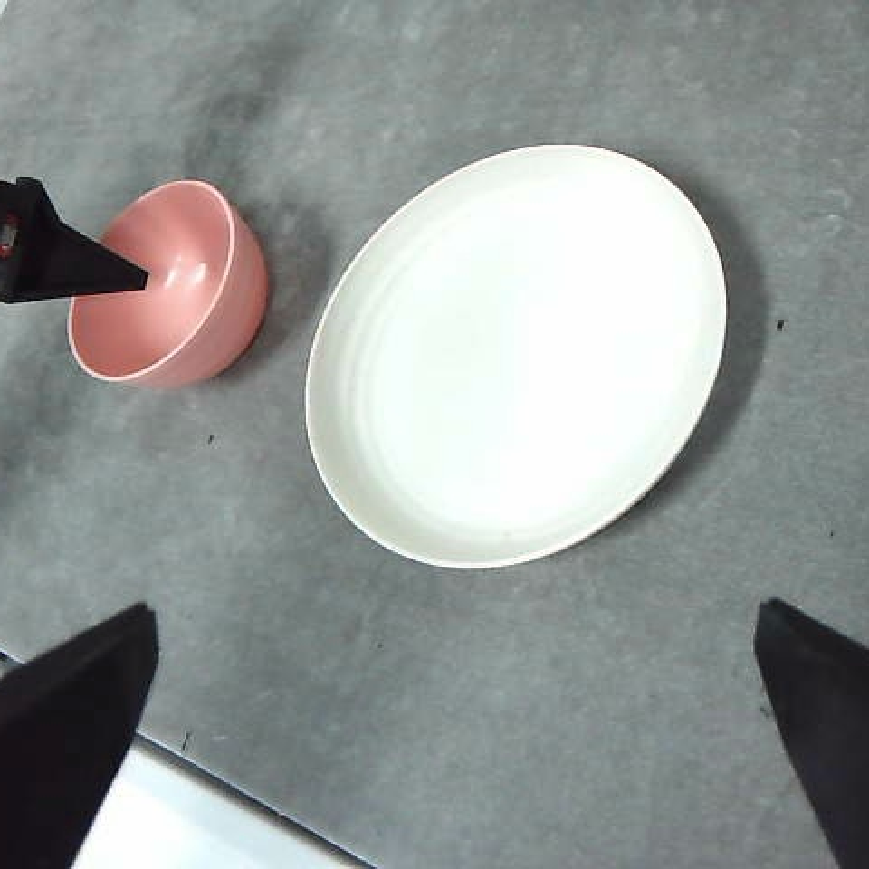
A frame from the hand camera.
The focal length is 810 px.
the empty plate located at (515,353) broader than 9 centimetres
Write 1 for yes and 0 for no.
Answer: 1
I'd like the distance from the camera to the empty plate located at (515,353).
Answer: Roughly 37.3 centimetres.
